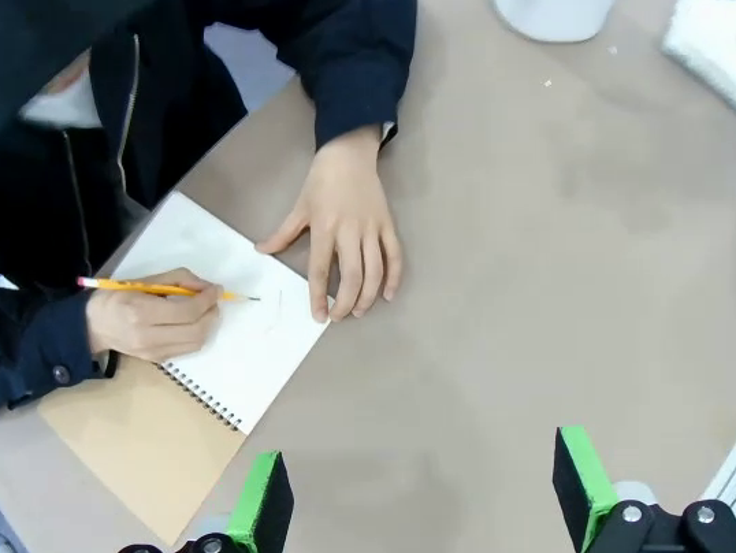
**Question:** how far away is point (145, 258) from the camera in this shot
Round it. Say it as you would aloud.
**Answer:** forty-six centimetres

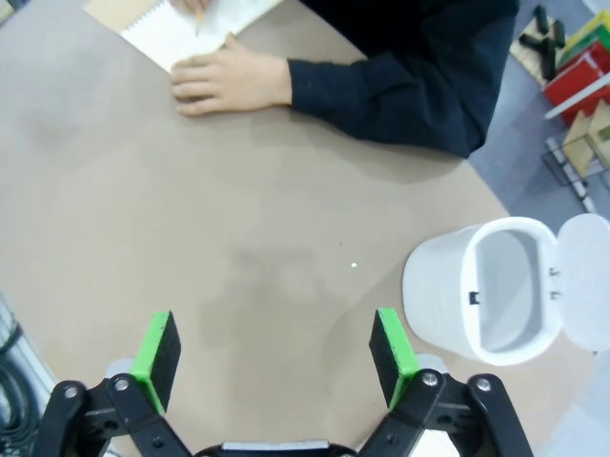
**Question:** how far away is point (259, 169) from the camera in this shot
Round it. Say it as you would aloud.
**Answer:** thirty-nine centimetres

